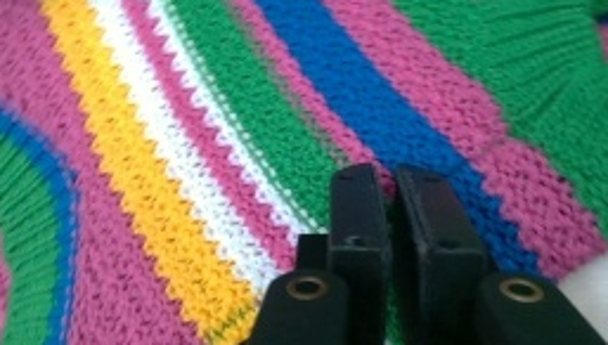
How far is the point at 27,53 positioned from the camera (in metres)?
0.144

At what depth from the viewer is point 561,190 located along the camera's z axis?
96mm

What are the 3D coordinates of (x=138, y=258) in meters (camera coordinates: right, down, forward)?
(-0.037, 0.020, 0.119)

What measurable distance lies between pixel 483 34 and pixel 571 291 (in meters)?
0.057

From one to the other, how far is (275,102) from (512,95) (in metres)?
0.052

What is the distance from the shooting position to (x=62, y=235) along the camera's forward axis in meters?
0.127

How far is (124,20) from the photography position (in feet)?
0.456

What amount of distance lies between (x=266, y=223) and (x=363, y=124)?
0.030 metres

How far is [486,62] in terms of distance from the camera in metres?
0.109

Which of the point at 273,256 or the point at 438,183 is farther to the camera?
the point at 273,256

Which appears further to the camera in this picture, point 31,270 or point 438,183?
point 31,270

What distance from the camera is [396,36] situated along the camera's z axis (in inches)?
4.62

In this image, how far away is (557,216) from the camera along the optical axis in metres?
0.091

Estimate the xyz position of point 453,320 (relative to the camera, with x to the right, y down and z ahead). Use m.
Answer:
(0.021, 0.021, 0.071)

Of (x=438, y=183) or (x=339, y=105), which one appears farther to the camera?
(x=339, y=105)

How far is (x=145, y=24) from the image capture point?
137 mm

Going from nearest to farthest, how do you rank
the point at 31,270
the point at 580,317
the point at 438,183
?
the point at 580,317
the point at 438,183
the point at 31,270

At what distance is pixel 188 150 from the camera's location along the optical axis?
12.4cm

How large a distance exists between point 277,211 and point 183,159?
2.8 centimetres

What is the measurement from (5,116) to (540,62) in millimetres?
134

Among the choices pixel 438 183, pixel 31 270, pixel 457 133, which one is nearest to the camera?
pixel 438 183

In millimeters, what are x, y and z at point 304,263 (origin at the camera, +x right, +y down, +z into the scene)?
(0, 14, 81)

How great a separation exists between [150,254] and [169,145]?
0.026 m
